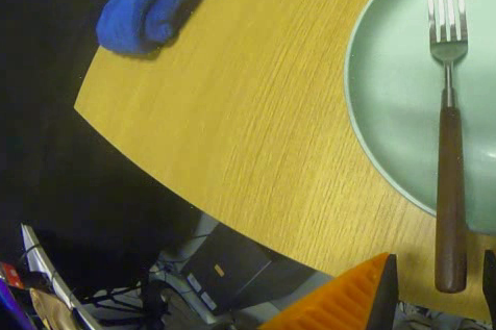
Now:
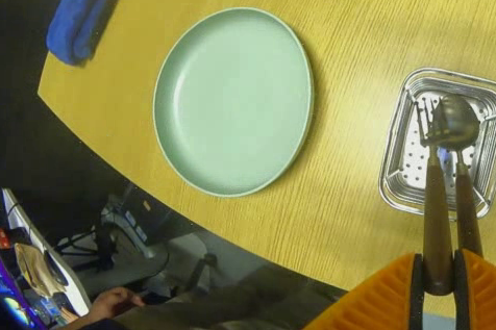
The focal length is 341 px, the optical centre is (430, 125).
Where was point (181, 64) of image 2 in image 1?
[394, 12]
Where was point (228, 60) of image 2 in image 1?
[493, 11]
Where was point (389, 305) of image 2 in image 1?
on the gripper
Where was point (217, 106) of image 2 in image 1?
[485, 80]
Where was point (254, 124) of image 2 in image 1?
out of view
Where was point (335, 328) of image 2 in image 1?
on the gripper
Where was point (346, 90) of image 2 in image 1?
out of view
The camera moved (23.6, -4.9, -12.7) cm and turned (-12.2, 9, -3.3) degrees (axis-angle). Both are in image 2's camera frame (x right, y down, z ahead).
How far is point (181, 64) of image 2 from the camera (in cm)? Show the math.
Same point in image 1: (394, 12)
Lens distortion: too large to triangulate
Depth ~ 31.1 cm
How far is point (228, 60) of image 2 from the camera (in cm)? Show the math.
Same point in image 1: (493, 11)
Lens distortion: too large to triangulate
Depth ~ 32.2 cm
